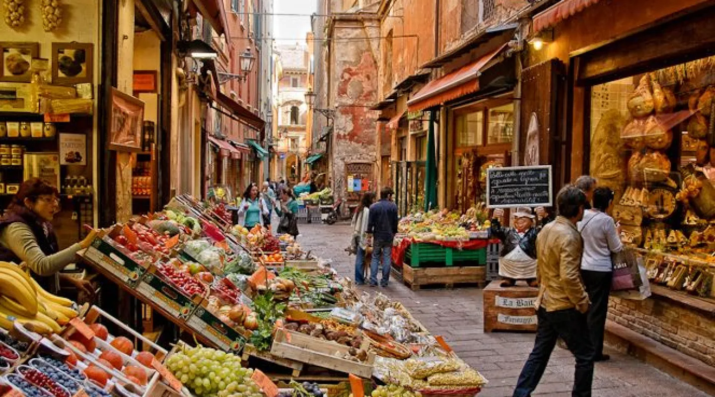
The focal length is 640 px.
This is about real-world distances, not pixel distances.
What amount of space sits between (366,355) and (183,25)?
33.9 feet

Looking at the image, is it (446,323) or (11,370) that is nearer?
(11,370)

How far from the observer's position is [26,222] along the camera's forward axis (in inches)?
181

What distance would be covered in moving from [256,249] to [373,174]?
66.9 feet

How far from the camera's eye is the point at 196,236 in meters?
7.51

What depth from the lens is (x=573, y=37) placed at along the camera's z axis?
28.8 feet

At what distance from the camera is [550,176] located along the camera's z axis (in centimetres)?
837

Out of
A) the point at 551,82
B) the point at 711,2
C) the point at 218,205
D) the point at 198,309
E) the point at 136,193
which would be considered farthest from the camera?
the point at 218,205

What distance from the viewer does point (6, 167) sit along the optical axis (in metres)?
7.47

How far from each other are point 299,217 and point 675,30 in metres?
21.2

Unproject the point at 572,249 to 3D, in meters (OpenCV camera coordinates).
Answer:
(1.60, 0.38, 4.82)

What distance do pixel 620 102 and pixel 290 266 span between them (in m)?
4.75

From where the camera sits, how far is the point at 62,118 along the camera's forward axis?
22.6 feet

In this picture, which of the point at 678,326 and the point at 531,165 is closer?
the point at 678,326

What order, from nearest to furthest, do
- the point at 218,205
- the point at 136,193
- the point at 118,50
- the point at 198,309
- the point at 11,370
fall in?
the point at 11,370
the point at 198,309
the point at 118,50
the point at 136,193
the point at 218,205

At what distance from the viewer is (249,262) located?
22.0 ft

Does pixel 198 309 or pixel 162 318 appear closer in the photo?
pixel 198 309

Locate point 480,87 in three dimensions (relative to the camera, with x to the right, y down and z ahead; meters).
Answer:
(1.96, -1.77, 10.30)

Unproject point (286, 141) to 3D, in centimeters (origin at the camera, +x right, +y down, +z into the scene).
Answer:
(-848, -676, 7669)

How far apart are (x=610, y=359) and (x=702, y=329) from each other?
37.2 inches

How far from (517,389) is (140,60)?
913 cm

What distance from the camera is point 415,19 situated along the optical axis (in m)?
19.2

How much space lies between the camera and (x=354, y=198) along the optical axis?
93.2 feet
